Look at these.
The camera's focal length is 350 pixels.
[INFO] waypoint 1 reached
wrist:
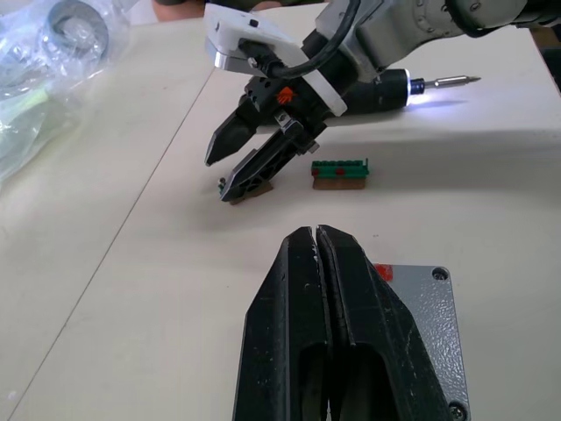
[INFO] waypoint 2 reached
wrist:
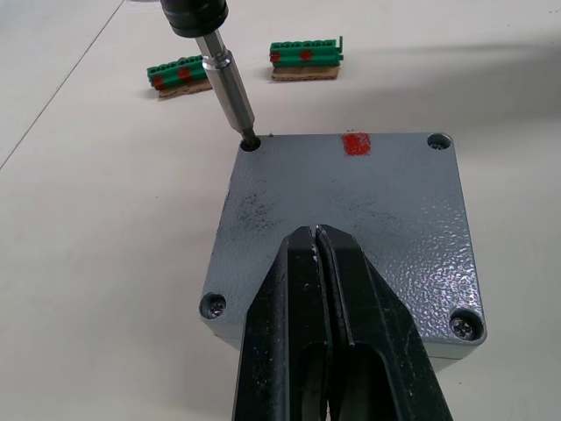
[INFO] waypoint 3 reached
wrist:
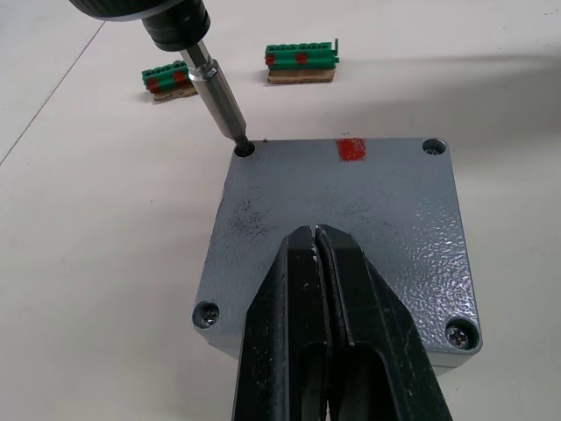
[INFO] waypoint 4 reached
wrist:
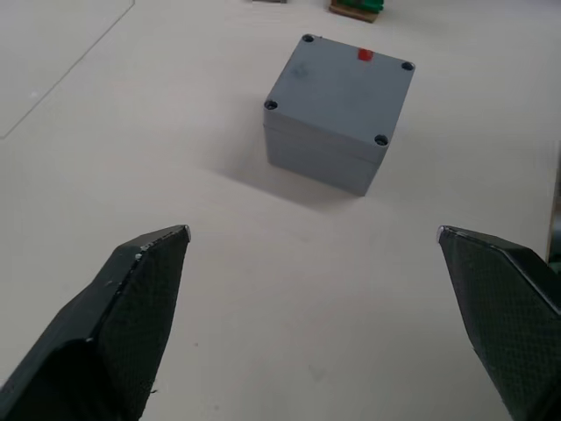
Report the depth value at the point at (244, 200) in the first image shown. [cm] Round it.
Approximately 31 cm.
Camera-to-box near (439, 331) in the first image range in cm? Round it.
Approximately 16 cm.
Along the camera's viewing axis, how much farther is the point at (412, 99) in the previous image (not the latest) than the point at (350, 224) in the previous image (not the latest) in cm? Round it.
Approximately 11 cm.
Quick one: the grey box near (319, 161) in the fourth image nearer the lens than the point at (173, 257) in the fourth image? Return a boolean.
False
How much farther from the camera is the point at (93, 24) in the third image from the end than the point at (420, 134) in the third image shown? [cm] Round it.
13 cm.
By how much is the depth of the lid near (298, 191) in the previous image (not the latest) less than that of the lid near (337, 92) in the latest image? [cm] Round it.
9 cm.
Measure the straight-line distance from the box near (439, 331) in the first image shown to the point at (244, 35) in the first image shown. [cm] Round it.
Approximately 21 cm.
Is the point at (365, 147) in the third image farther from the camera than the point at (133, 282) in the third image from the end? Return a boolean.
False
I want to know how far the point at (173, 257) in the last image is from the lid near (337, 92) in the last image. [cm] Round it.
Approximately 15 cm.
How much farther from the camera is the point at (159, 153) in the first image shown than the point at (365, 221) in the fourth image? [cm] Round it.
16 cm.
